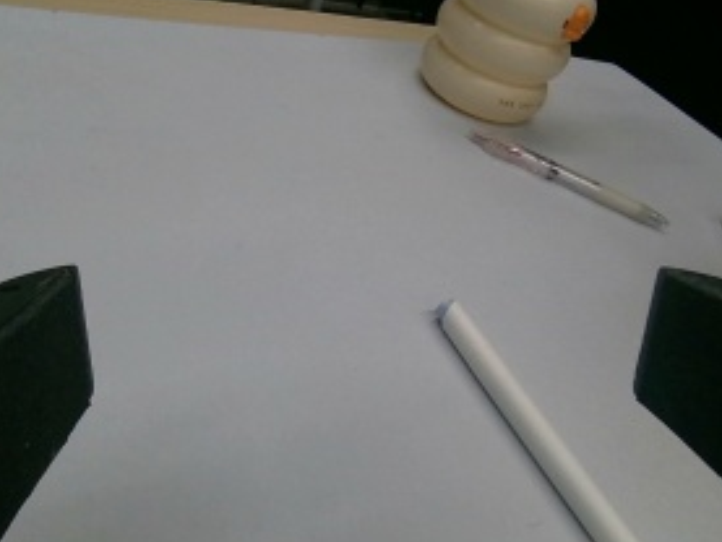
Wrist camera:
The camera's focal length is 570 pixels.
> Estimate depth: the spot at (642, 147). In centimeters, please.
51.5 centimeters.
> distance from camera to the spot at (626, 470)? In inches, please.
Its depth is about 9.2 inches.
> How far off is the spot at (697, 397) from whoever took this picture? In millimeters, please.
Depth: 87 millimeters.
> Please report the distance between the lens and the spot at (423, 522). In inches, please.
Approximately 7.4 inches.
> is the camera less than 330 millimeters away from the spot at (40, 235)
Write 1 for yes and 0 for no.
1
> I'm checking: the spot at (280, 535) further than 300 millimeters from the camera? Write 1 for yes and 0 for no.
0
